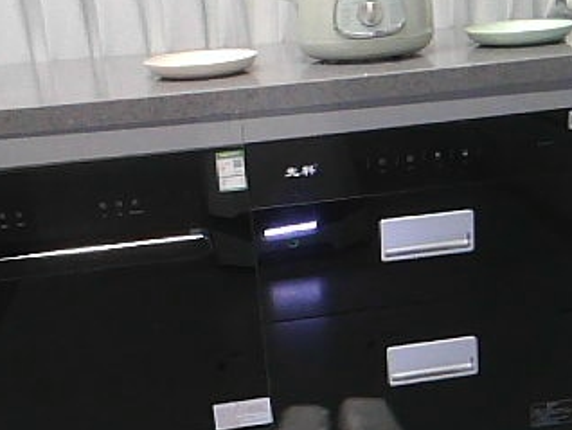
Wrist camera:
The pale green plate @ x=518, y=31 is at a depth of 153.8 cm.
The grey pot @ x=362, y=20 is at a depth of 146.5 cm.
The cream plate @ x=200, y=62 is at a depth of 160.8 cm.
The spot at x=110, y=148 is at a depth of 138.4 cm.
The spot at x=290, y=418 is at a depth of 11.0 cm.
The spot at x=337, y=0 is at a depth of 147.3 cm.
